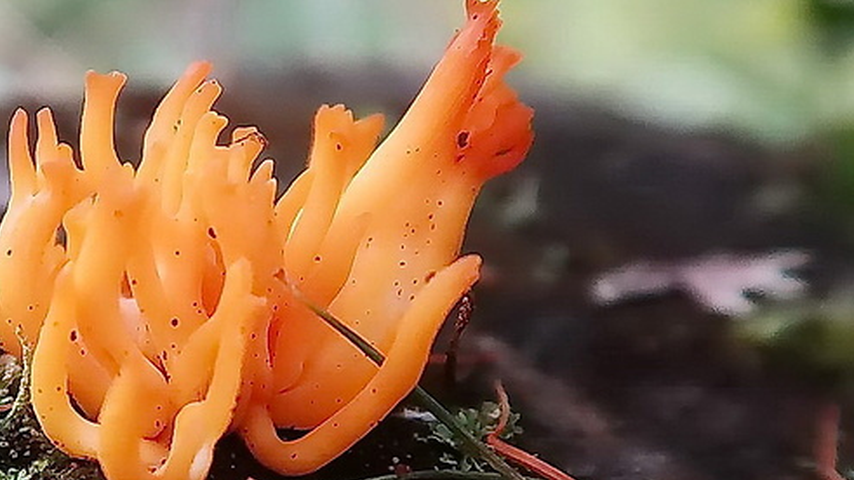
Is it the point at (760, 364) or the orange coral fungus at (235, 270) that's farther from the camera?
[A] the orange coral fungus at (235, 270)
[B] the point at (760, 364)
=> B
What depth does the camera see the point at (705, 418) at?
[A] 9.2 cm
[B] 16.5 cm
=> B
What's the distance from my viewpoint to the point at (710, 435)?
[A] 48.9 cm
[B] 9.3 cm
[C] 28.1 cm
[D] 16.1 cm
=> D
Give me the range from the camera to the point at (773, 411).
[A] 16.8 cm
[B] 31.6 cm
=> A
